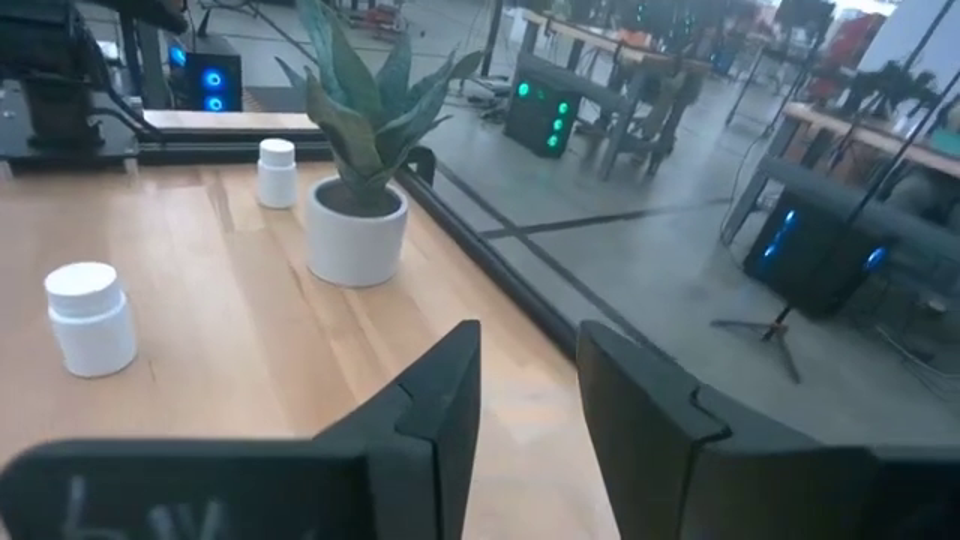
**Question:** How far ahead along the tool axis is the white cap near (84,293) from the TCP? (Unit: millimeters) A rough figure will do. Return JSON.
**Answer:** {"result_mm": 173}

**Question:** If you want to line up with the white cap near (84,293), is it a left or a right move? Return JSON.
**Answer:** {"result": "left"}

